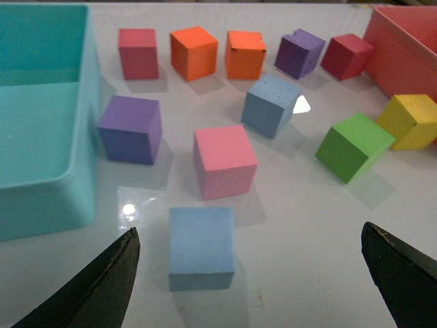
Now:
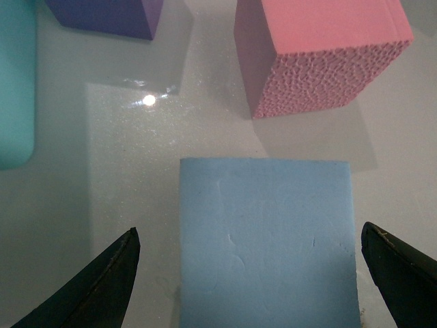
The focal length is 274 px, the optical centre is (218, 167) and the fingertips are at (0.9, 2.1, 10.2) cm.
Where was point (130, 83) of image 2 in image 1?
[141, 185]
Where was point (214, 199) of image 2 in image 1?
[182, 221]
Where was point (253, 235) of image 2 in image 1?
[196, 232]
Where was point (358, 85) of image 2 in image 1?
[247, 181]
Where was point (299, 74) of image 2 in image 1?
[217, 178]
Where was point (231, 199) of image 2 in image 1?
[188, 221]
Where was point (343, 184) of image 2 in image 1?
[229, 215]
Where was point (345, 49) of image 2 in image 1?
[231, 168]
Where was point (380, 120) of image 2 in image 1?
[268, 198]
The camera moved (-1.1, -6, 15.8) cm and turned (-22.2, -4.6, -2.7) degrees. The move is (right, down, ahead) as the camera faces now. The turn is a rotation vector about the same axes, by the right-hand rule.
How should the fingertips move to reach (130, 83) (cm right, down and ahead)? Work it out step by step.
In image 1: (141, 185)
Lens distortion: small
Without the rotation = (141, 185) rotated by (22.2, 4.6, 2.7) degrees = (163, 73)
Parallax in x = 163 − 130 = 33 px
Pixels from centre = 163 − 218 = -55 px
Depth = (focal length × move right − pixels from centre × move ahead) ÷ parallax = (274 × (-1.1) − (-55) × 15.8) ÷ 33 = (-301.4 − (-869)) ÷ 33 = 567.6 ÷ 33 = 17.2 cm
Right of the camera = (x − centre x) × depth ÷ focal length = (130 − 218) × 17.2 ÷ 274 = -5.5 cm
Down from the camera = (y − centre y) × depth ÷ focal length = (83 − 167) × 17.2 ÷ 274 = -5.3 cm
From the fingertips = (right, down, depth) − fingertips = (-5.5, -5.3, 17.2) − (0.9, 2.1, 10.2) = (-6.4, -7.4, 7.0) cm
If I closed now, would that point be between the fingertips? no
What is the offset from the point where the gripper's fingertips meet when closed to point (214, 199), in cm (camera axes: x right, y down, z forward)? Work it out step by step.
In image 1: (182, 221)
Lens distortion: small
Without the rotation = (182, 221) rotated by (22.2, 4.6, 2.7) degrees = (204, 112)
Parallax in y = 112 − 199 = -87 px
Pixels from centre = 112 − 167 = -55 px
Depth = (focal length × move down − pixels from centre × move ahead) ÷ parallax = (274 × (-6) − (-55) × 15.8) ÷ (-87) = (-1644 − (-869)) ÷ (-87) = -775 ÷ (-87) = 8.9 cm
Right of the camera = (x − centre x) × depth ÷ focal length = (214 − 218) × 8.9 ÷ 274 = -0.1 cm
Down from the camera = (y − centre y) × depth ÷ focal length = (199 − 167) × 8.9 ÷ 274 = 1.0 cm
From the fingertips = (right, down, depth) − fingertips = (-0.1, 1.0, 8.9) − (0.9, 2.1, 10.2) = (-1.0, -1.1, -1.3) cm
If I closed now, would that point be between the fingertips? maybe
